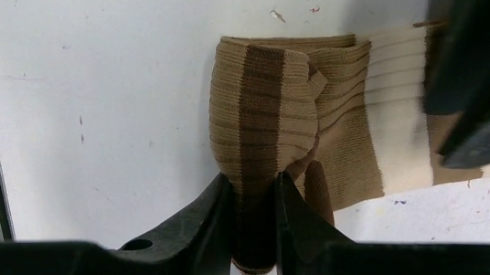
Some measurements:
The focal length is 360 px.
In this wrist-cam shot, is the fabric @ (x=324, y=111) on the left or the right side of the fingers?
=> Right
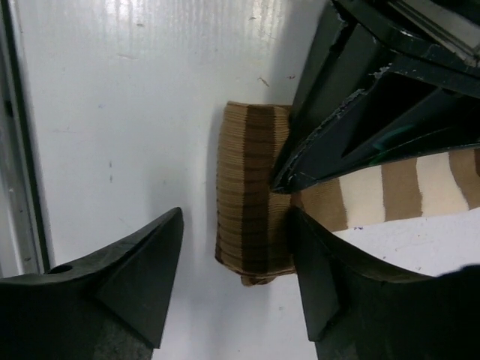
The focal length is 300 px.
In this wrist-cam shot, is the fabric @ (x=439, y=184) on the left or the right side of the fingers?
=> Right
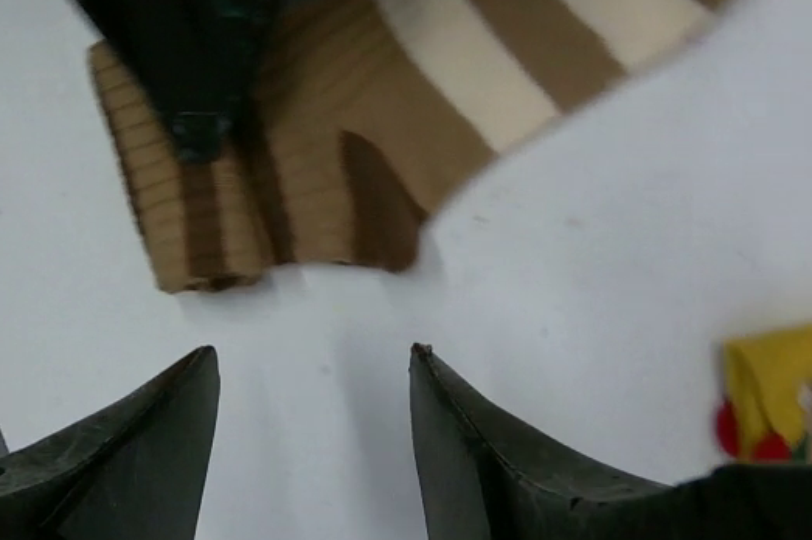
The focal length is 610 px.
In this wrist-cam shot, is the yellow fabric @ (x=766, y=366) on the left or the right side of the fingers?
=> Right
